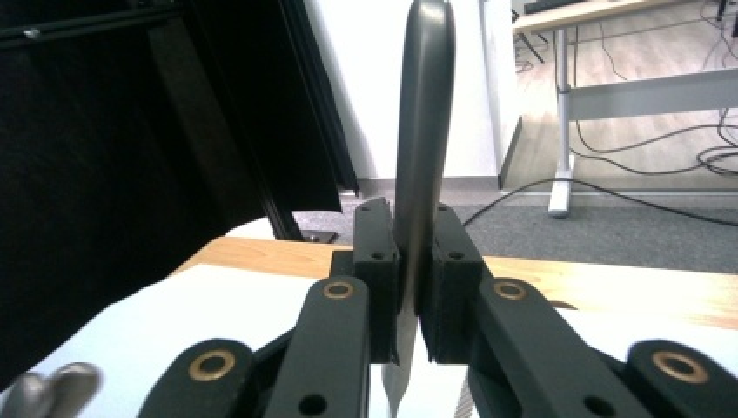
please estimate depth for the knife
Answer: Approx. 73 millimeters.
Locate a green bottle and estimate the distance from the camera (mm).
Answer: Not visible.
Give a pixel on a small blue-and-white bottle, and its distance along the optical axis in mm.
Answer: Can't see any small blue-and-white bottle.
